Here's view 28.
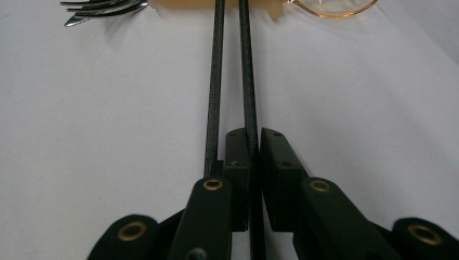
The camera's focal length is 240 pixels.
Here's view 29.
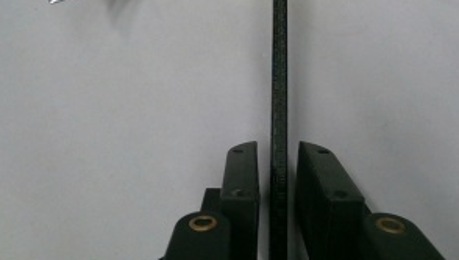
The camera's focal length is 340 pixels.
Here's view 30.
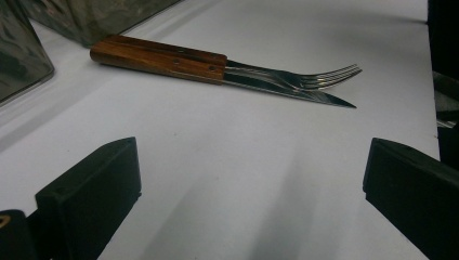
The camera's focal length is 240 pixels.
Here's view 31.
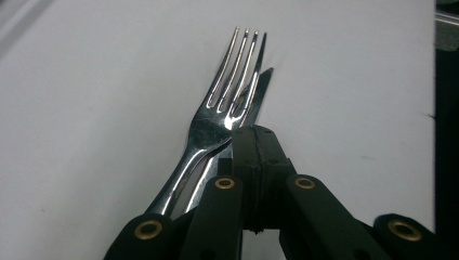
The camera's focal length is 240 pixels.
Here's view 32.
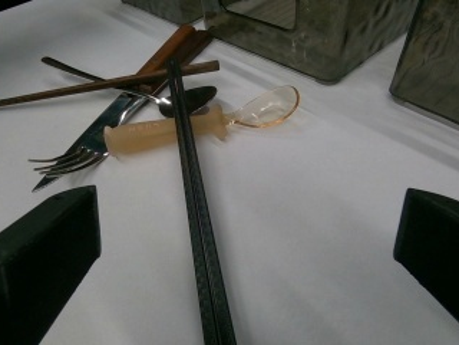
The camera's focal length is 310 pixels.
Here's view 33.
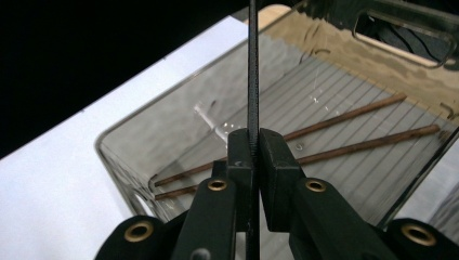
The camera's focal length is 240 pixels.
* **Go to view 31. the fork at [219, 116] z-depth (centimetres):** 10.1
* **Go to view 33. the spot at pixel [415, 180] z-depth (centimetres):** 18.1
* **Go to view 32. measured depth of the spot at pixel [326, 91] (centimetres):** 22.6
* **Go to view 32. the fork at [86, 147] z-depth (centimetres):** 21.2
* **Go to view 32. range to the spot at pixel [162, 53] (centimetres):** 27.0
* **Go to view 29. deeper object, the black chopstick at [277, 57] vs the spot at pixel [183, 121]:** spot at pixel [183, 121]
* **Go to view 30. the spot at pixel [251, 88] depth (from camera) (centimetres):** 18.5
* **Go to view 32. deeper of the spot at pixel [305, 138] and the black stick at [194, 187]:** spot at pixel [305, 138]
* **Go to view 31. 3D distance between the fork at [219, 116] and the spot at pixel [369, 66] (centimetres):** 9.5
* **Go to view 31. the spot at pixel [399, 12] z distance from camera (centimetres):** 14.7
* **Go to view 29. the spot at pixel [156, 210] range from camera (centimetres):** 11.3
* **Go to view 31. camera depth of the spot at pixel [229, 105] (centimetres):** 10.9
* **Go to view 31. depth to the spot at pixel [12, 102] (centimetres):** 12.6
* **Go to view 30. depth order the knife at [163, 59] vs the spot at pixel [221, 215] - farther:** knife at [163, 59]
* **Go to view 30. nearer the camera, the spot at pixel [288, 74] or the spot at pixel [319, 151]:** spot at pixel [319, 151]
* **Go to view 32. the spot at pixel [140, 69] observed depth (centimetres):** 26.0
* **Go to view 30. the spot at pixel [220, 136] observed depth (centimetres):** 15.4
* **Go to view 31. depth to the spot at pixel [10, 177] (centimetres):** 11.1
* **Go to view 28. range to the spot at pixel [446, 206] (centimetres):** 10.0
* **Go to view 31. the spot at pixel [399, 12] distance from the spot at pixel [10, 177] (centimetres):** 23.6
